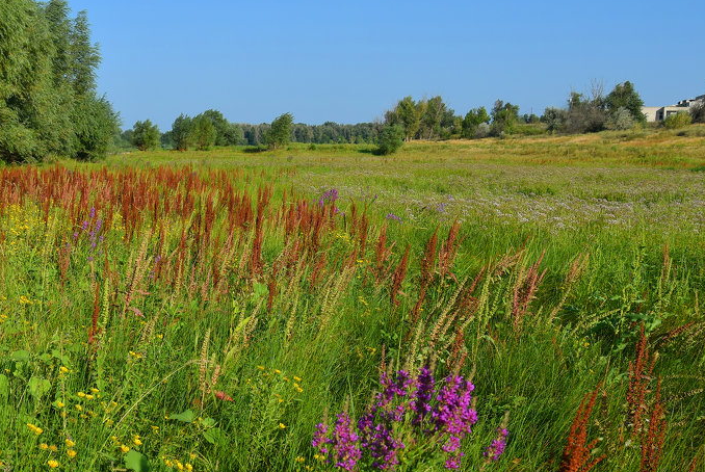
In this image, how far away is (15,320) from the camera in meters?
3.55

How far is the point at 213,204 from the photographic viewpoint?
846 cm

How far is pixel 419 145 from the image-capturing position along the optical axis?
253 ft

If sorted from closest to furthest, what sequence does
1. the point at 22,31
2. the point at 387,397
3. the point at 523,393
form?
the point at 387,397 < the point at 523,393 < the point at 22,31

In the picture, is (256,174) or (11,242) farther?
(256,174)

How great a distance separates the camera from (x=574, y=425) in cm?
148

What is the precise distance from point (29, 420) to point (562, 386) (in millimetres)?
2950

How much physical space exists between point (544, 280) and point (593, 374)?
2.85 metres

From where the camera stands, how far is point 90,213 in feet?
21.2

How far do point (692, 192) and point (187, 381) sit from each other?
16157 millimetres

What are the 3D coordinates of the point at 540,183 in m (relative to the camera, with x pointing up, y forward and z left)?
(1.41, 19.68, -5.22)

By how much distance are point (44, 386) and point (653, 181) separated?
70.4 feet

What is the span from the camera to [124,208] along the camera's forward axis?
7.13m

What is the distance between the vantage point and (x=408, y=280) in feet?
20.9

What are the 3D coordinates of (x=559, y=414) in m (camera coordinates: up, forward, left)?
(-0.95, 3.53, -1.08)

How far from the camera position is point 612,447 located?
2969 mm

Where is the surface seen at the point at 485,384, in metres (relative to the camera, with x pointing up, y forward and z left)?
(-0.91, 4.01, -0.79)

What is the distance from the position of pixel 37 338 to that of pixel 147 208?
420 centimetres

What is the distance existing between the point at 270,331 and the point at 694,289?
402 centimetres

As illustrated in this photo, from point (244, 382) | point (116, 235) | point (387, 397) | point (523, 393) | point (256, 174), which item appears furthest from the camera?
point (256, 174)

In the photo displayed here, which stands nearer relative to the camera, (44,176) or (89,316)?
(89,316)

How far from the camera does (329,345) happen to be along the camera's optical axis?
4.10 metres

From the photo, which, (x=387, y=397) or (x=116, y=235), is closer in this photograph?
(x=387, y=397)
